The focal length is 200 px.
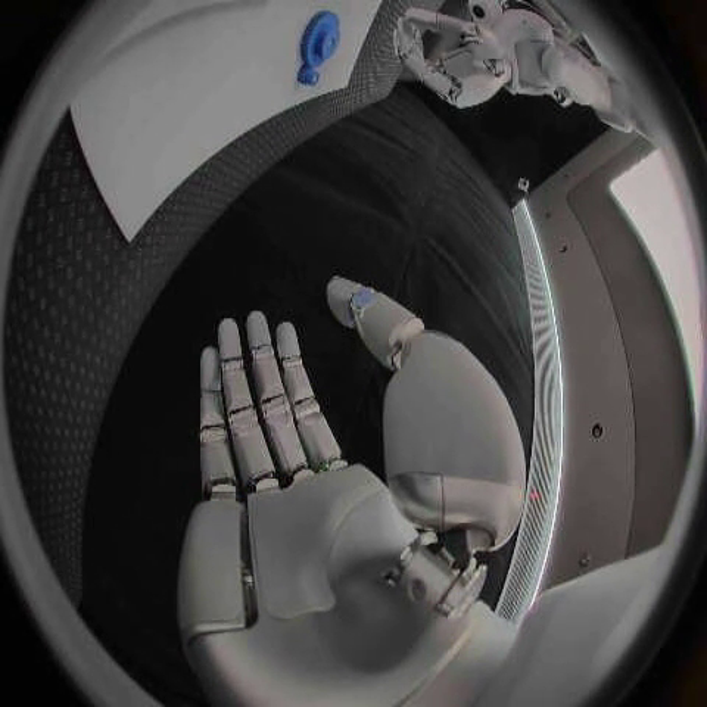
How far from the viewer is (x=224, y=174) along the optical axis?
16.5 cm

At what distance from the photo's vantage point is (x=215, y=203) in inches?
7.22

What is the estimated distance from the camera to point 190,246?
0.18 metres

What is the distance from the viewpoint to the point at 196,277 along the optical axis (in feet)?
0.62

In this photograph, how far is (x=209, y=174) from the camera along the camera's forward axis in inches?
5.69

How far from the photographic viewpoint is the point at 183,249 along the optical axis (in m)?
0.17

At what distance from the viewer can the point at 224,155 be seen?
0.474ft

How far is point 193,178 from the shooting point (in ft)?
0.42
